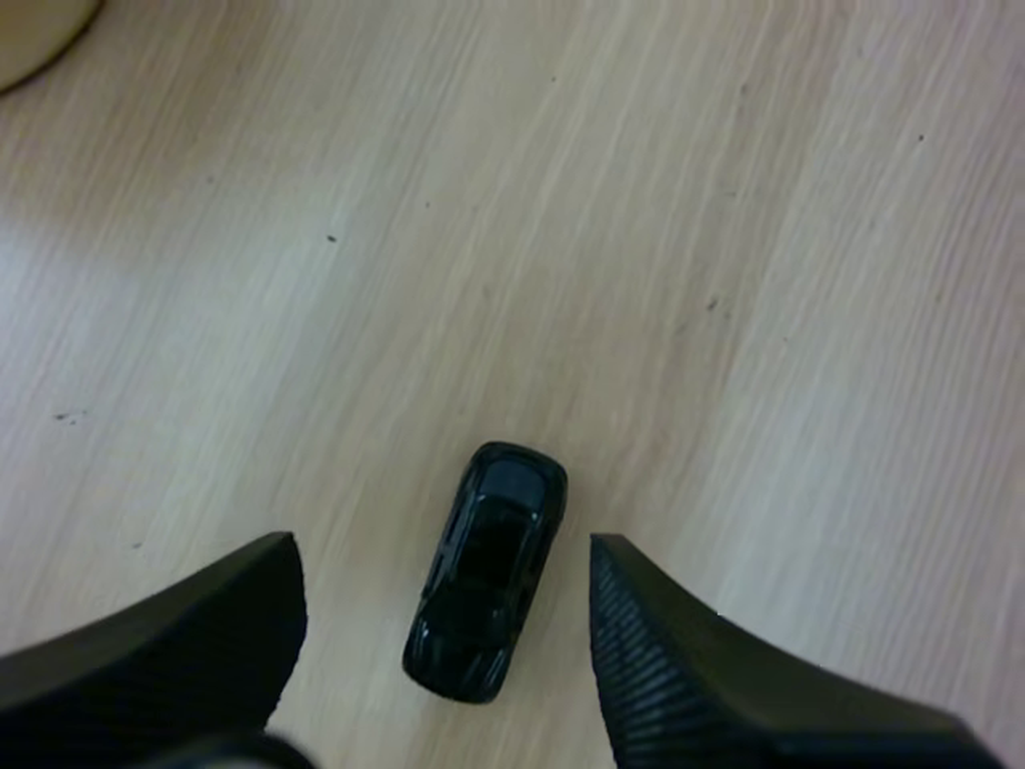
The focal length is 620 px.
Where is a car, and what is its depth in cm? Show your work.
Pixel: (489, 571)
Edges: (440, 695), (529, 450)
Apparent size = sqrt((529 - 440)**2 + (695 - 450)**2) = 261 px
True size ~ 6.5 cm
Distance from the camera = focal length * true size / apparent size = 620 * 6.5 / 261 = 15.4 cm
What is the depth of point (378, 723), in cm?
16.9
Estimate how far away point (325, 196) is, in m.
0.184
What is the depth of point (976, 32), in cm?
18.3
